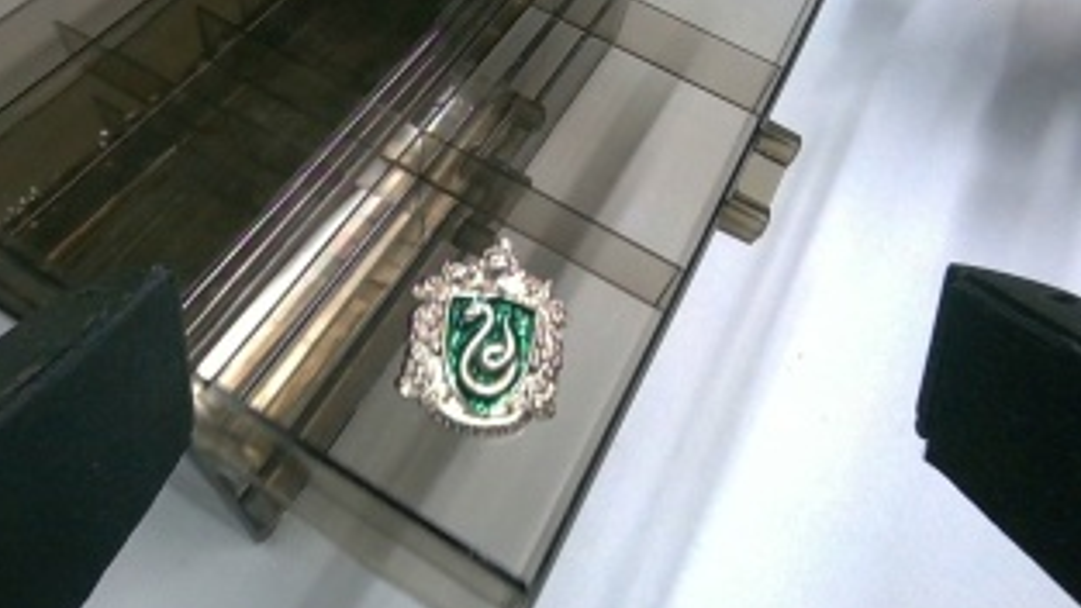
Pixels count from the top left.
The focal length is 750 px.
For the silver crest badge at pixel <485, 357>, is its width over 2 cm? Return a boolean.
true
How much distance separates the camera from the silver crest badge at pixel <485, 357>? No need to be exact.
15 cm
